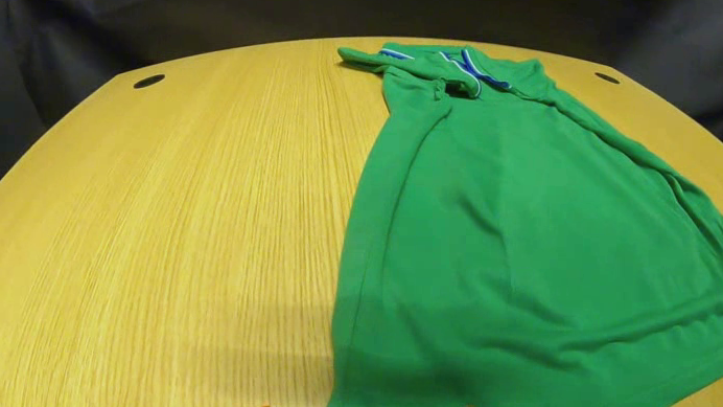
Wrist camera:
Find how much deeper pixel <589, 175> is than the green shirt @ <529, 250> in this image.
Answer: 5.9 cm
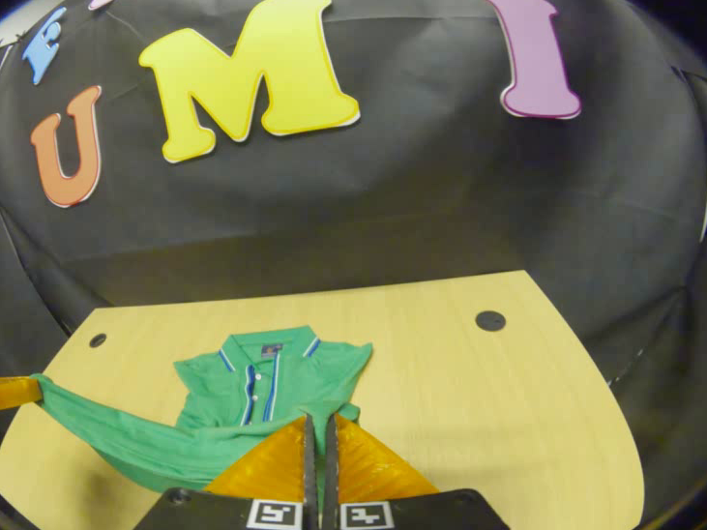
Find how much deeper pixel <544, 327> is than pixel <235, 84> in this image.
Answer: 6.9 cm
